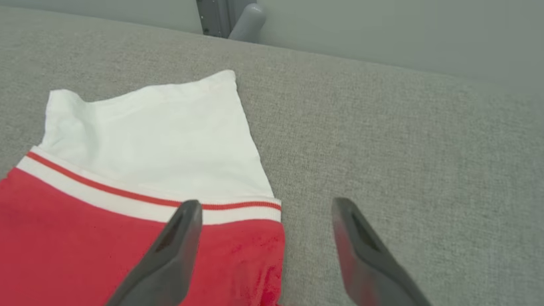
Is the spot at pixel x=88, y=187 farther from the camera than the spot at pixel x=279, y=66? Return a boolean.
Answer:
false
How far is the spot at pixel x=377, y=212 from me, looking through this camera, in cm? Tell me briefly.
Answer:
Roughly 18.7 cm from the viewpoint.
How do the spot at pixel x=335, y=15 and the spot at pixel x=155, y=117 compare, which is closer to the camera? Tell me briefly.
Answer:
It looks like the spot at pixel x=155, y=117 is nearer.
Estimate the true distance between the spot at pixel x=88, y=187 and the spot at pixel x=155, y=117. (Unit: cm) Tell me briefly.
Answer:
Close to 6.2 cm.
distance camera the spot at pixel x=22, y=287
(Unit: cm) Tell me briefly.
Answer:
It's about 15.7 cm away.
